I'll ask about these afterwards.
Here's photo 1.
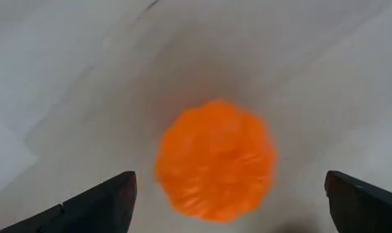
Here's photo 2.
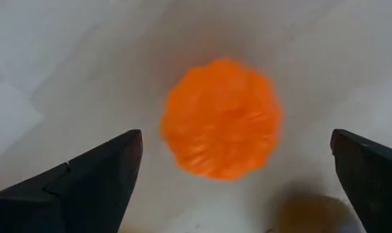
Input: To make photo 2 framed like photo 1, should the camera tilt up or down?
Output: up
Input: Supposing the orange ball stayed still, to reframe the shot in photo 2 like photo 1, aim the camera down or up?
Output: up
